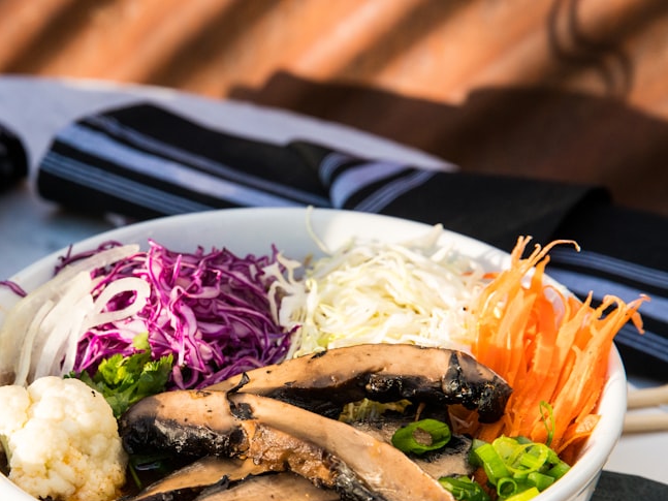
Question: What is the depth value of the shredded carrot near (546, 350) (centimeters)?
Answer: 44.9 centimetres

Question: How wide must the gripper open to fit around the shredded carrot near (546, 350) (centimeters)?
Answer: 4.6 centimetres

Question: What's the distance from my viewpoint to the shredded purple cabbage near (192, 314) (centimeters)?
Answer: 48.5 centimetres

